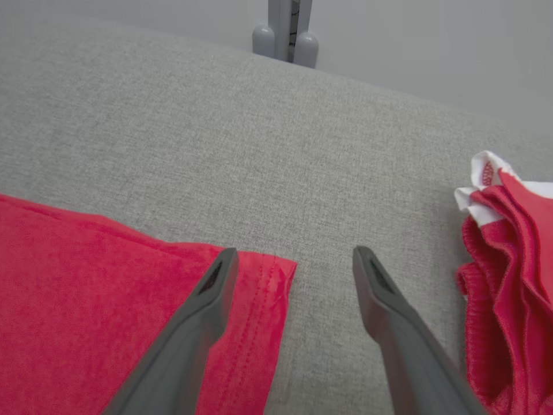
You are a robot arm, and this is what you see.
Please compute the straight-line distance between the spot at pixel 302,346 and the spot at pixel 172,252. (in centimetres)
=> 7.4
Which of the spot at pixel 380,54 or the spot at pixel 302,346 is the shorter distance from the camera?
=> spot at pixel 302,346
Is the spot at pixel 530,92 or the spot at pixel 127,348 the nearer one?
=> spot at pixel 127,348
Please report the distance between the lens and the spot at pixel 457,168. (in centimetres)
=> 18.8
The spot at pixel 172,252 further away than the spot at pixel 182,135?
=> No
